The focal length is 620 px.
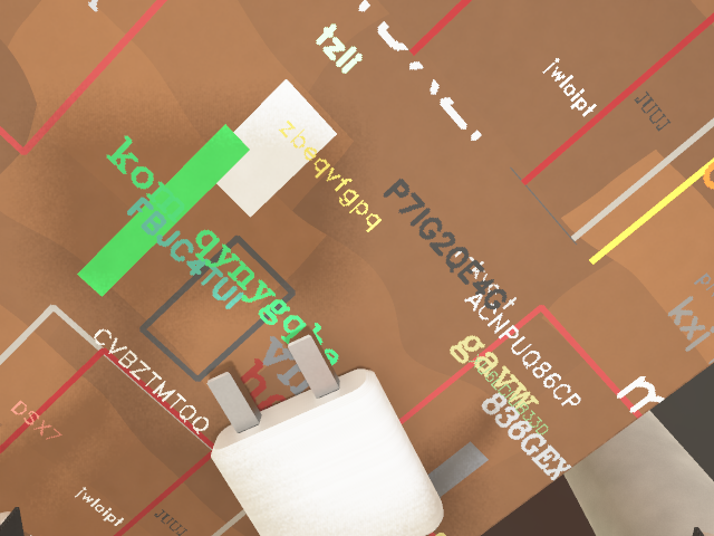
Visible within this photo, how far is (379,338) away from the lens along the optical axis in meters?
0.16

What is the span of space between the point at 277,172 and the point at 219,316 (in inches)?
1.54

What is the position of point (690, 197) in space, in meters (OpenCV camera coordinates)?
(0.078, -0.017, 0.146)

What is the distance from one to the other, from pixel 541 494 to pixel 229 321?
1.04 m

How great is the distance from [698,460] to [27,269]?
1.15m

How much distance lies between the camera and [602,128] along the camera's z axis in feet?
0.46

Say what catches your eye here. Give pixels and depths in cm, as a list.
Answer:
- charger (322, 456): 14.9 cm

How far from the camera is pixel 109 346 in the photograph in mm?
157

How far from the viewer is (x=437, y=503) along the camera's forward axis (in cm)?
15.8

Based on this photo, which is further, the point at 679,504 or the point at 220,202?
the point at 679,504

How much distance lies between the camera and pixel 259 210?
0.483 ft

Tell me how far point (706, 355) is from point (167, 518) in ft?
0.49

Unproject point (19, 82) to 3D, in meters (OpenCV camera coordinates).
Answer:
(-0.076, -0.042, 0.139)

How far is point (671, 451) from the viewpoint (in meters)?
0.44

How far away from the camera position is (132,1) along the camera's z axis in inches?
5.29

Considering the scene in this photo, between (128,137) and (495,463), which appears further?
(495,463)

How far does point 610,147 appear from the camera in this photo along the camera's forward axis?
14.3 centimetres

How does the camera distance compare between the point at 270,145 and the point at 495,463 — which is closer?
the point at 270,145
